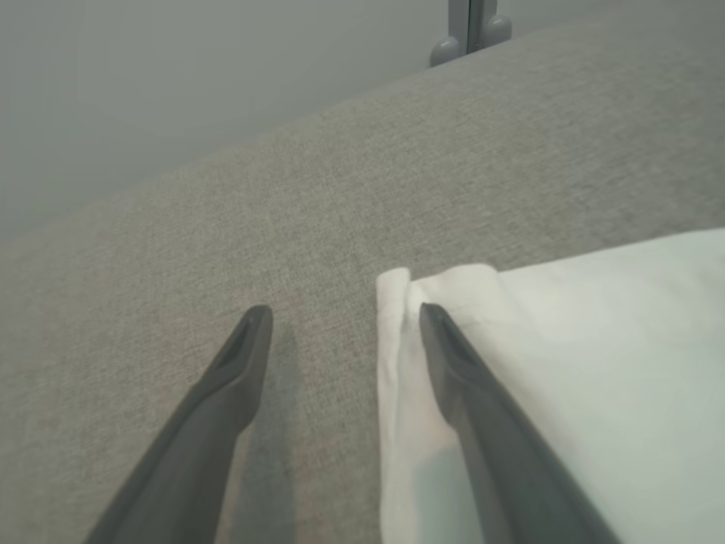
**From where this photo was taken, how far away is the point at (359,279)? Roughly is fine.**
The camera is 0.12m from the point at (359,279).

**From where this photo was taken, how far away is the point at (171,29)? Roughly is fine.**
The camera is 0.36m from the point at (171,29).

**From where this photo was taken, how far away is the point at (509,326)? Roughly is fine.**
The camera is 0.10m from the point at (509,326).

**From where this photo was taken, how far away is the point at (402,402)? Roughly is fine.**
The camera is 0.09m from the point at (402,402).

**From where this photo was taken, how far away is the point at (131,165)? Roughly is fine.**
The camera is 0.45m from the point at (131,165).

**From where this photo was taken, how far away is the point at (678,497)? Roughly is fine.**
The camera is 0.07m from the point at (678,497).

